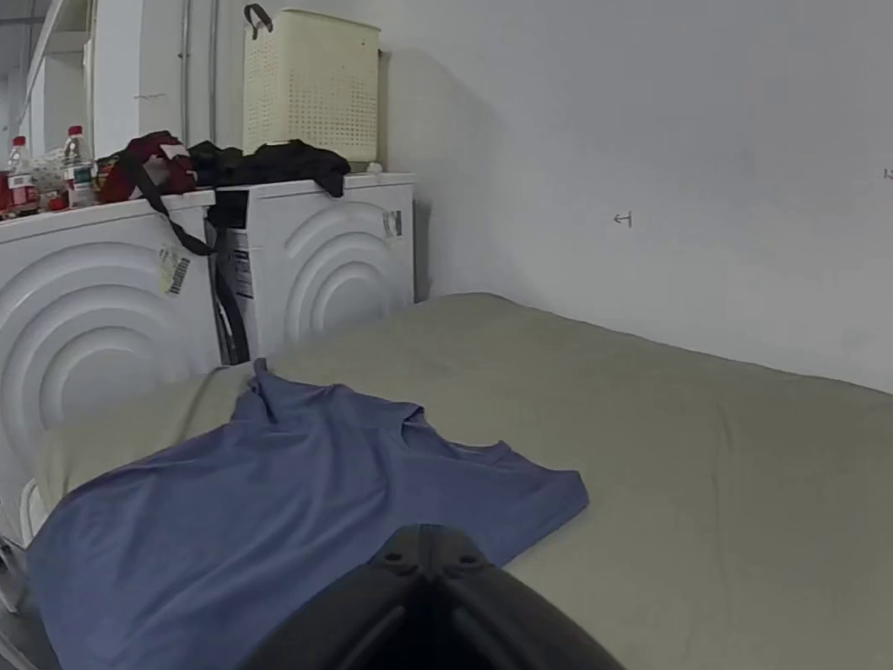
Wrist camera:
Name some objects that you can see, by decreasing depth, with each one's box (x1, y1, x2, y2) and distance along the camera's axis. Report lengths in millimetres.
- beige plastic laundry basket: [243, 8, 379, 162], 1230 mm
- white washing machine: [217, 173, 414, 358], 1104 mm
- black cloth: [189, 139, 350, 197], 1095 mm
- dark red bag: [95, 131, 197, 204], 806 mm
- plastic bottle: [62, 125, 97, 208], 771 mm

